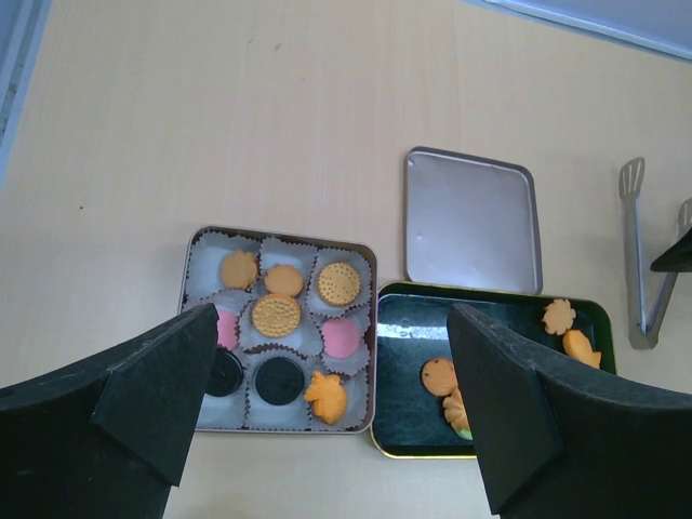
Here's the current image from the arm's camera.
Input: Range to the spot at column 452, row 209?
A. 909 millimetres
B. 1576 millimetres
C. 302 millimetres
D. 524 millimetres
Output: D
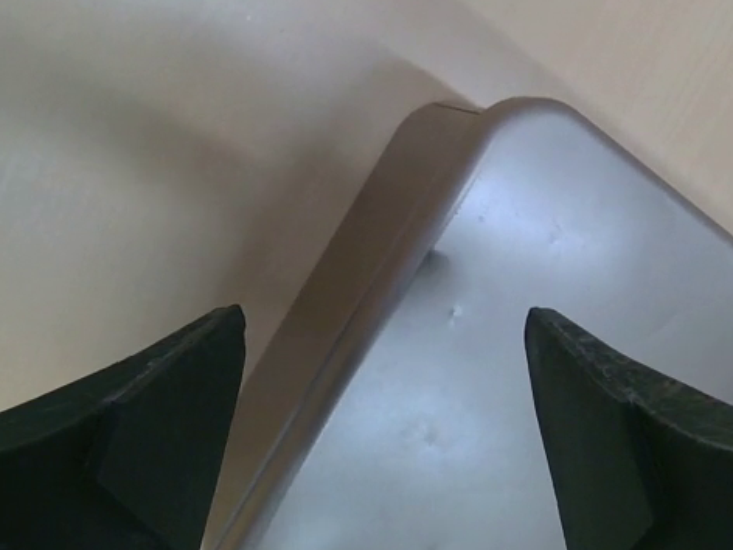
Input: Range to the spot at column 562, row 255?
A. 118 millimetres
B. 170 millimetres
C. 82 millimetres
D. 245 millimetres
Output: B
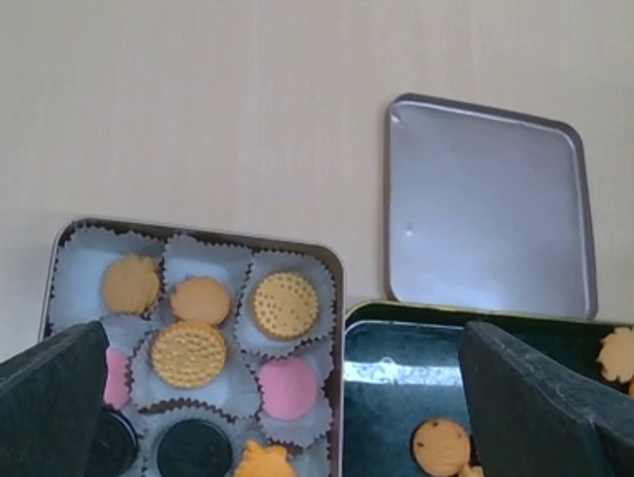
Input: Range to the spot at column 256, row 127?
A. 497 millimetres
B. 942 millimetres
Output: A
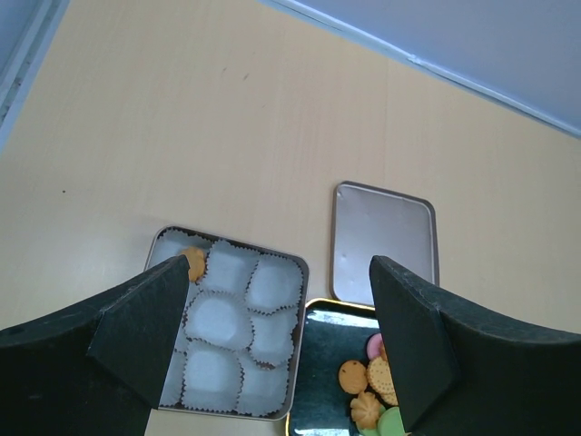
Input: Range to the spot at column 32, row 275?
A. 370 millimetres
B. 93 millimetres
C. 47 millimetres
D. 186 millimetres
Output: A
